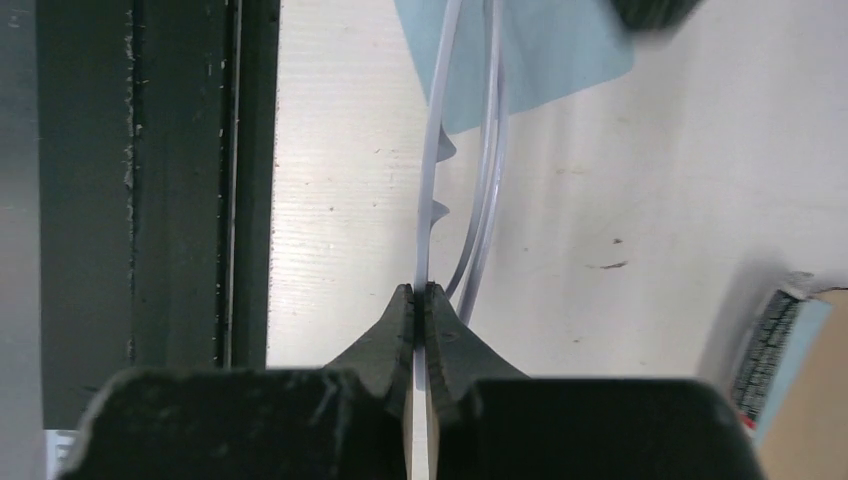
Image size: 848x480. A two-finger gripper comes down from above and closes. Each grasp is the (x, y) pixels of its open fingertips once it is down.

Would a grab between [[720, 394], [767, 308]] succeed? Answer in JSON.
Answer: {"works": false, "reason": "too_narrow"}

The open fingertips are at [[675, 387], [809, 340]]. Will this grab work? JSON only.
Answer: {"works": true}

